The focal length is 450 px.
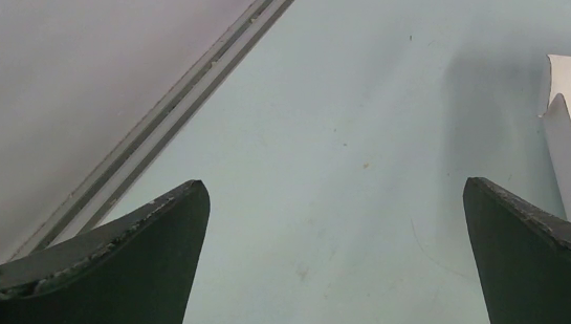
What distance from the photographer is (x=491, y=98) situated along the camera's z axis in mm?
448

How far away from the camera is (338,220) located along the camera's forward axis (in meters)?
0.39

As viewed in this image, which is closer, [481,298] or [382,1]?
[481,298]

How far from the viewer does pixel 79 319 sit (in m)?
0.08

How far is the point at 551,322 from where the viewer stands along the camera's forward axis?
86 mm

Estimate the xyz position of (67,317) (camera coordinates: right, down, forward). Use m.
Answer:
(-0.035, 0.025, 0.080)

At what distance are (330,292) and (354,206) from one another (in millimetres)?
77

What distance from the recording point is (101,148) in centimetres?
46.6

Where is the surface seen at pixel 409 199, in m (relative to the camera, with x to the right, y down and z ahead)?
(0.112, 0.034, 0.400)

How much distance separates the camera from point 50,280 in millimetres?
77

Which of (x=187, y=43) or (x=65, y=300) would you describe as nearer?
(x=65, y=300)

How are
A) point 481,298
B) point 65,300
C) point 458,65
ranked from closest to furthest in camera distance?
point 65,300
point 481,298
point 458,65

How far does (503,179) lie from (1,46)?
419mm

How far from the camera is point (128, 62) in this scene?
1.441ft

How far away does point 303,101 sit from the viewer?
451 mm

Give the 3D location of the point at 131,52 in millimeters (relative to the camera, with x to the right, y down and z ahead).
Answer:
(-143, -103, 437)

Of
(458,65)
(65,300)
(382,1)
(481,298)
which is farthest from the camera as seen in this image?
(382,1)

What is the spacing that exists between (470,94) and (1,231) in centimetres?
45.1

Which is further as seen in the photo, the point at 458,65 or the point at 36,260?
the point at 458,65

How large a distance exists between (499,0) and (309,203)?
1.157ft

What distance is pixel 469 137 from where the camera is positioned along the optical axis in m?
0.43

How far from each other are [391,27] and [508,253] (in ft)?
1.42

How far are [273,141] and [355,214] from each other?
0.10 m
